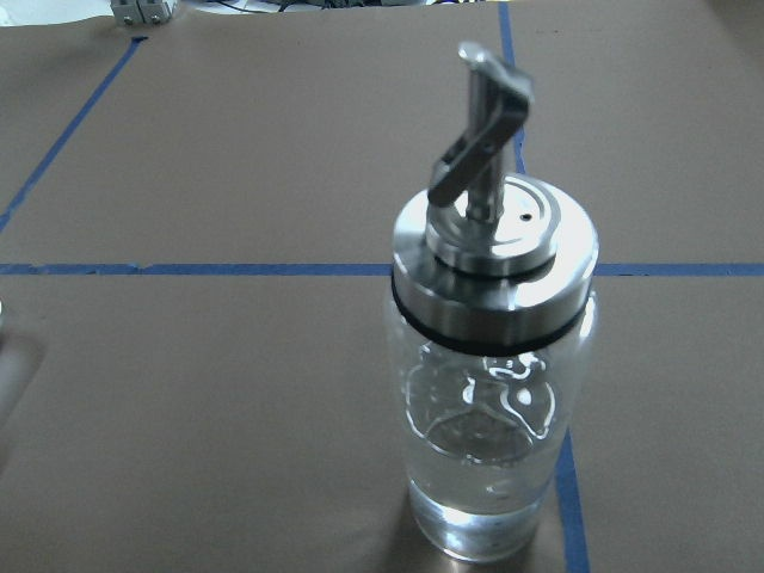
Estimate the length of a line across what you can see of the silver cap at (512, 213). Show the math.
Real size ≈ 4.4 cm
Edges: (431, 184), (597, 245)
Size in the image = sqrt((597 - 431)^2 + (245 - 184)^2) = 177 px
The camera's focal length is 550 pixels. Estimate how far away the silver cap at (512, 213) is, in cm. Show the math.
Depth = focal length * real size / size in the image = 550 * 4.4 / 177 = 13.7 cm
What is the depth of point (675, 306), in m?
0.322
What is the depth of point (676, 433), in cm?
27.1
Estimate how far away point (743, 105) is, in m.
0.450
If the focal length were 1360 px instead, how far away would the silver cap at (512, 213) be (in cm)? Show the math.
Depth = focal length * real size / size in the image = 1360 * 4.4 / 177 = 33.8 cm
